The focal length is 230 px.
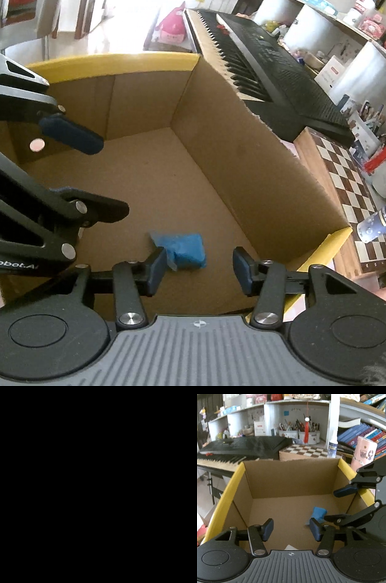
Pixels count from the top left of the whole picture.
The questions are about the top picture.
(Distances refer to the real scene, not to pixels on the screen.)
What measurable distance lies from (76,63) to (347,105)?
2.277 feet

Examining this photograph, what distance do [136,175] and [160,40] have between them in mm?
2329

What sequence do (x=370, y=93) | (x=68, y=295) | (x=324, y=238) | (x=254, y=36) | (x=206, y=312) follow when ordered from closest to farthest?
(x=68, y=295)
(x=324, y=238)
(x=206, y=312)
(x=370, y=93)
(x=254, y=36)

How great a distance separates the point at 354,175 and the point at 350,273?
21.1cm

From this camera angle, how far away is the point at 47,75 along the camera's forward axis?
0.15 meters

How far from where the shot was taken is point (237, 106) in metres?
0.21

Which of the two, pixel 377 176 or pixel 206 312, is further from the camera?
pixel 377 176

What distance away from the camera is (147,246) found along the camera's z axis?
21.0 cm

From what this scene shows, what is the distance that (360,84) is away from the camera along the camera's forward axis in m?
0.49

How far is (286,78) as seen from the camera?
0.51 meters

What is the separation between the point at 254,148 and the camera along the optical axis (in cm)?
20.7

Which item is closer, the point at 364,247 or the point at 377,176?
the point at 364,247

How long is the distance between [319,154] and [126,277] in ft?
1.22

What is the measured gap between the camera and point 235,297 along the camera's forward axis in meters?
0.21

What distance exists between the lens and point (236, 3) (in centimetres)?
166.6

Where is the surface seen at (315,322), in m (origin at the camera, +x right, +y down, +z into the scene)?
(0.034, 0.036, 0.050)

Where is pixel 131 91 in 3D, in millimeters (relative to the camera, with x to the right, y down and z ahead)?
(-65, -107, 220)

